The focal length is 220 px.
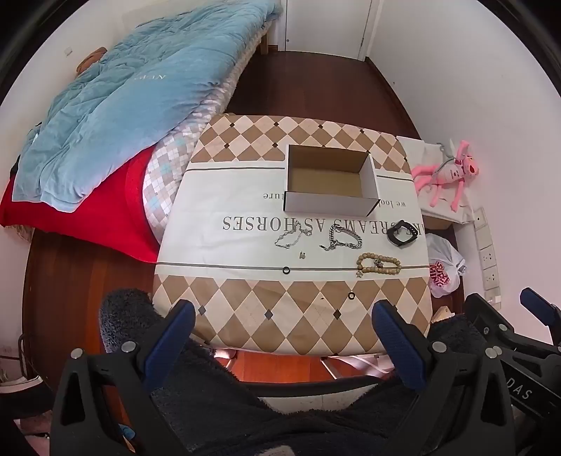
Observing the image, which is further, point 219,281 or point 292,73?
point 292,73

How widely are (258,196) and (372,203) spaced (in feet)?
0.755

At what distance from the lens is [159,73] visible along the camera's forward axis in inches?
14.93

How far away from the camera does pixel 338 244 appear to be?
40.6 cm

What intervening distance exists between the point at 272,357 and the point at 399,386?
541 mm

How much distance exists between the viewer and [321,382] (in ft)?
1.179

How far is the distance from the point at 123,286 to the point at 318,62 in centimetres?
233.1

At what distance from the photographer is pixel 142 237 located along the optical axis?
49.1 centimetres

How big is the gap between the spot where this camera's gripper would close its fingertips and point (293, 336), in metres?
0.254

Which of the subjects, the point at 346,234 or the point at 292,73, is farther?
the point at 292,73

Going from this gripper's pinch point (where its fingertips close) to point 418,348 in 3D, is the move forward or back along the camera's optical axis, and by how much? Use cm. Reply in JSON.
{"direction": "back", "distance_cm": 6.6}

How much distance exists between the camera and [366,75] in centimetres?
149.6

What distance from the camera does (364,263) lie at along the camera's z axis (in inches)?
15.55

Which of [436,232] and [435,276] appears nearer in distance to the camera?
[435,276]

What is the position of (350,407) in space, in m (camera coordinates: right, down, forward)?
(0.127, 0.311, 0.293)

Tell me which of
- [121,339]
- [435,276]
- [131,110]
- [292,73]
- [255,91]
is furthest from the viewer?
[292,73]

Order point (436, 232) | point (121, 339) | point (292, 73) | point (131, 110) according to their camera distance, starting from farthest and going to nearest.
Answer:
point (292, 73) > point (436, 232) > point (131, 110) > point (121, 339)

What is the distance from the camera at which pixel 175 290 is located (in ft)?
1.200

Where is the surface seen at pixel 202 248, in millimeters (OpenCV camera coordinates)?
(-154, 19, 398)

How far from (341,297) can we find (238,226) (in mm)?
238

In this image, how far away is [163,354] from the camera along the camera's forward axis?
0.227 ft

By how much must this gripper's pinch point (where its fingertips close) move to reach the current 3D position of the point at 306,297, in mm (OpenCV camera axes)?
(45, 70, 240)

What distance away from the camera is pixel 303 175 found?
0.461 meters

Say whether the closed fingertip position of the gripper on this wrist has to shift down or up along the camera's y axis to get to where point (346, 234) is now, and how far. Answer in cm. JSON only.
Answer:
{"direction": "up", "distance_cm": 4.2}

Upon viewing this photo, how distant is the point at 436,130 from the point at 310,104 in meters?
0.834

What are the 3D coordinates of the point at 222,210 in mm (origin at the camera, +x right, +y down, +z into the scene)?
(-121, -58, 428)

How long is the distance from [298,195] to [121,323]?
0.385 meters
